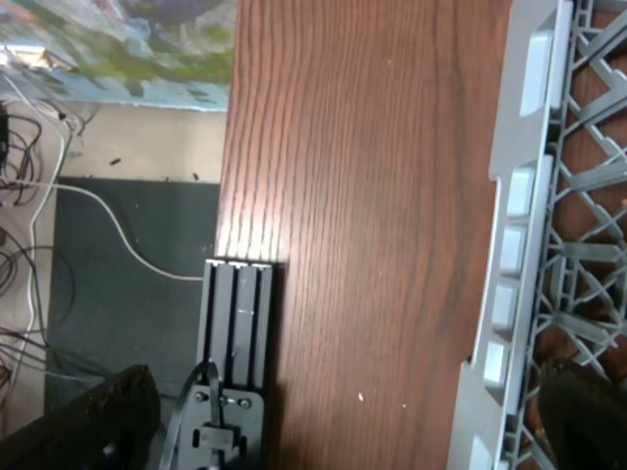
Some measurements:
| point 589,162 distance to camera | 32.7 cm |
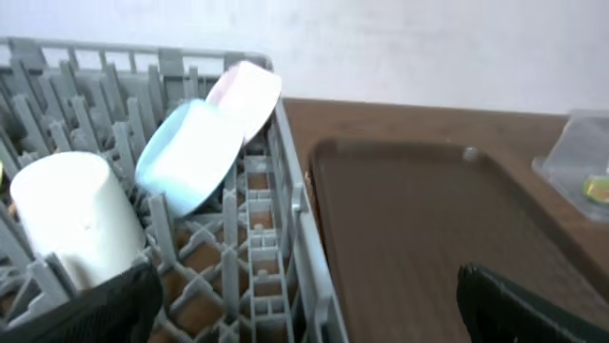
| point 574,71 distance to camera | 64.2 cm |
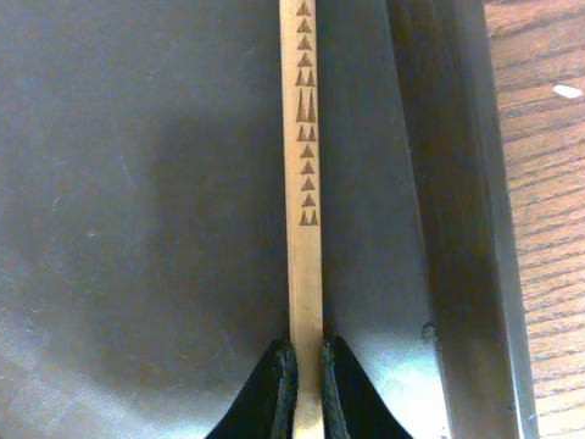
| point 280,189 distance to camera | 9.4 cm |
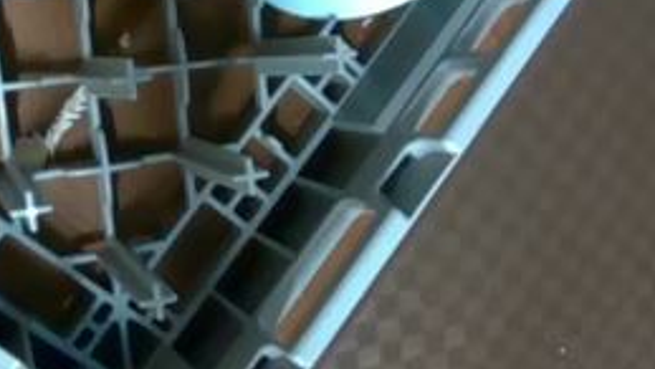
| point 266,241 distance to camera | 36.1 cm |
